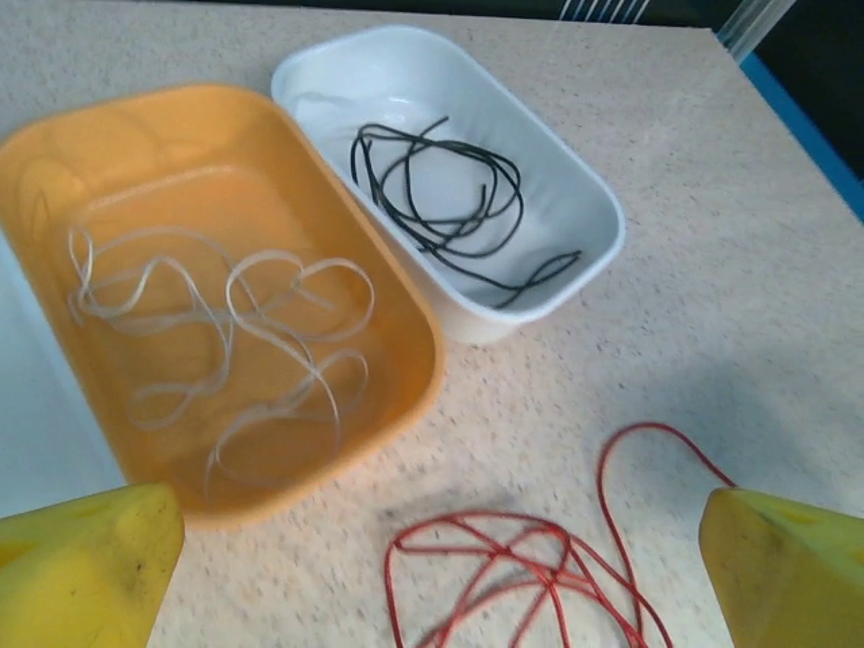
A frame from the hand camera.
**Question:** Would the fingers be to the left of the white tray at pixel <539, 308> in this picture? Return JSON.
**Answer:** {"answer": true}

**Question:** Is your hand currently to the left of the orange tray at pixel <412, 385>? Return JSON.
**Answer:** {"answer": false}

